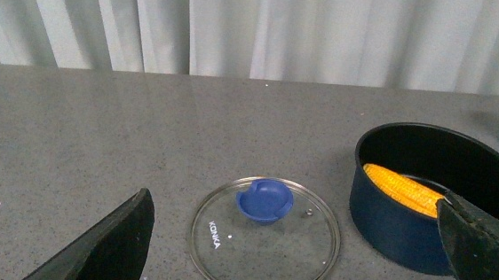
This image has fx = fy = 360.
How far must the fingertips go to be at the lid at x=265, y=240?
Distance is 30.6 cm.
